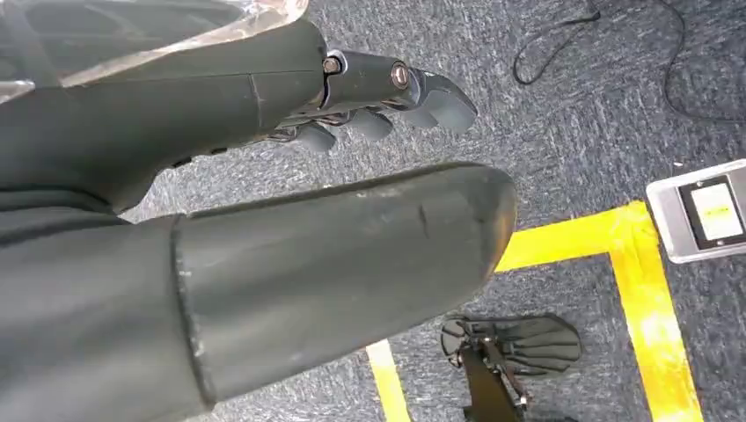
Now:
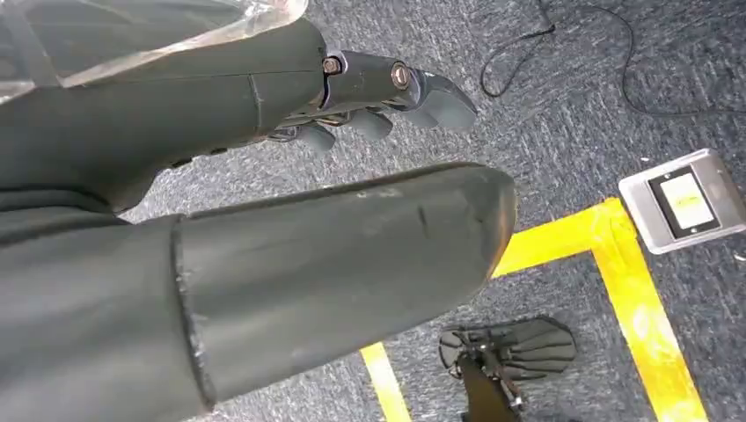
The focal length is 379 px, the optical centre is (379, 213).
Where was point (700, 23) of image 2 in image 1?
out of view
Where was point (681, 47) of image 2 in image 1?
[735, 48]
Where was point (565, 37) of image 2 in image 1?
[608, 26]
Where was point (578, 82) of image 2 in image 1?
[617, 76]
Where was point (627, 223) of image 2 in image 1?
[650, 229]
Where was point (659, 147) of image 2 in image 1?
[695, 152]
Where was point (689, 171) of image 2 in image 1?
[724, 181]
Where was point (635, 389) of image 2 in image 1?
[636, 395]
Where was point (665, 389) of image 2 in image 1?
[666, 398]
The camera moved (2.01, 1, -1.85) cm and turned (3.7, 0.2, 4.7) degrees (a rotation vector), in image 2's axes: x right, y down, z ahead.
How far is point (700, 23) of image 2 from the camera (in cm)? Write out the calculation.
Same point in image 1: out of view, so can't triangulate
Depth by eye: about 48.6 cm
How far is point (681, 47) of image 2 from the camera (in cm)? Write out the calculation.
Same point in image 1: (735, 48)
Lens distortion: small
Without the rotation = (735, 48) rotated by (-3.7, -0.2, -4.7) degrees = (709, 49)
Disparity in x = 709 - 681 = 28 px
Pixels from centre = 709 - 379 = 330 px
Depth = (focal length * move right - pixels from centre * move ahead) / disparity = (379 * 2.01 - 330 * (-1.85)) / 28 = (761.79 - (-610.5)) / 28 = 1372.29 / 28 = 49.0 cm
